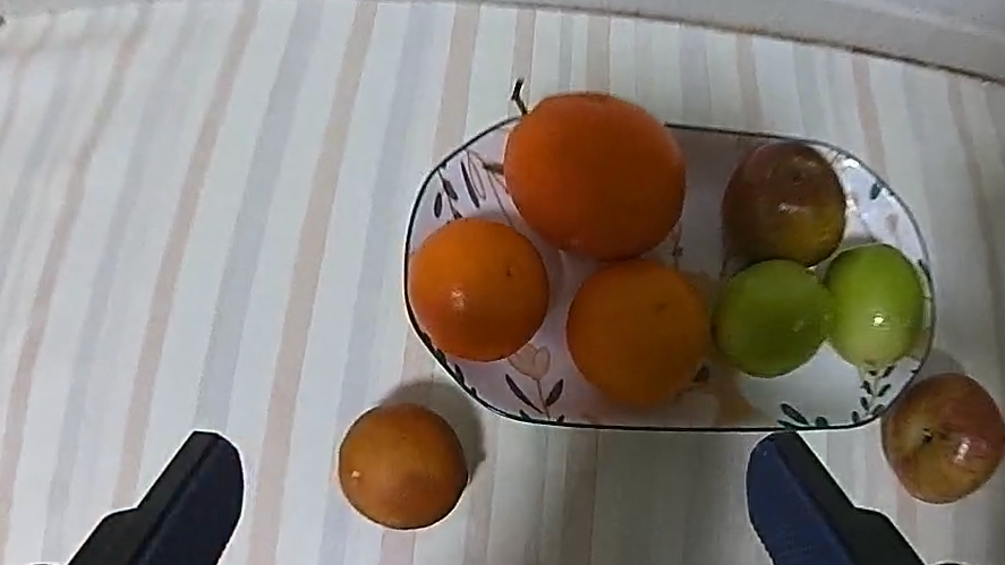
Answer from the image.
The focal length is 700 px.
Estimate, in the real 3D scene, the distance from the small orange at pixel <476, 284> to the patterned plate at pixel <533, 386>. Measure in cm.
6.2 cm
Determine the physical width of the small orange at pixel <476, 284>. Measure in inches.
2.3 in
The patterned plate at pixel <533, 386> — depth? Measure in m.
0.309 m
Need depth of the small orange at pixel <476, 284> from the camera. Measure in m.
0.279 m
